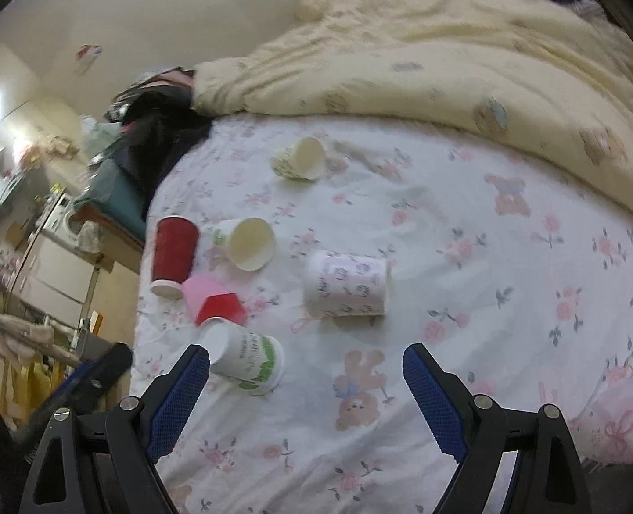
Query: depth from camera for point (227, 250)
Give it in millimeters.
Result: Approximately 325 mm
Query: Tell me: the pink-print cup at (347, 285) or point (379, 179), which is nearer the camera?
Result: The pink-print cup at (347, 285)
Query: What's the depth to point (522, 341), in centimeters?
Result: Approximately 17.3 cm
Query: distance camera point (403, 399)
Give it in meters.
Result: Approximately 0.199 m
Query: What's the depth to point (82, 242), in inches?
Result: Approximately 28.1 in
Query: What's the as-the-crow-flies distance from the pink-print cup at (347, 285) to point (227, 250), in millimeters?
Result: Approximately 170 mm
